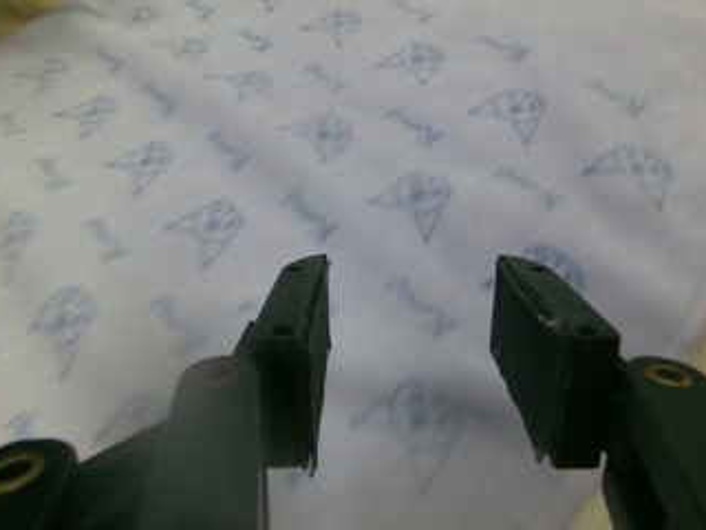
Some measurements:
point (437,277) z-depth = 16.3 centimetres.
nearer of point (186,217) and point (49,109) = Point (186,217).
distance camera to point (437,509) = 13.0 centimetres.
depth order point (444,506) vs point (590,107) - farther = Point (590,107).
